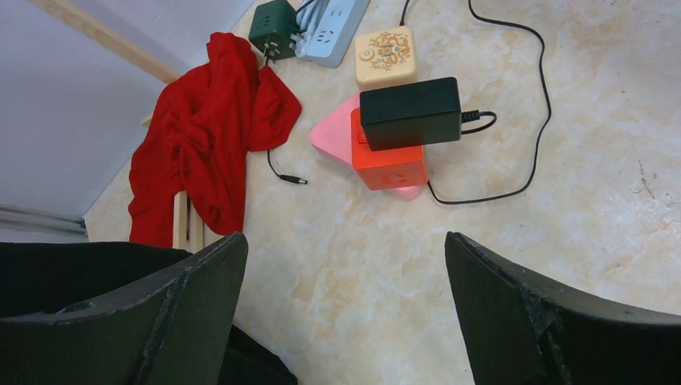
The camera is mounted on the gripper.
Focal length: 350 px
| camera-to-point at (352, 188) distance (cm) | 40.1 |
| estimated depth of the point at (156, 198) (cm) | 54.8 |
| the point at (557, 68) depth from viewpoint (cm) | 32.7 |
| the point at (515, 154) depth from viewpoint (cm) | 32.4 |
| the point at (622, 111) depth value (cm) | 29.2 |
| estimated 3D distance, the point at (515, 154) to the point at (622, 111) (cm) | 9.0 |
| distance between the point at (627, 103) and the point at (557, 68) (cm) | 6.7 |
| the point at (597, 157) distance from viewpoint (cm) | 29.2 |
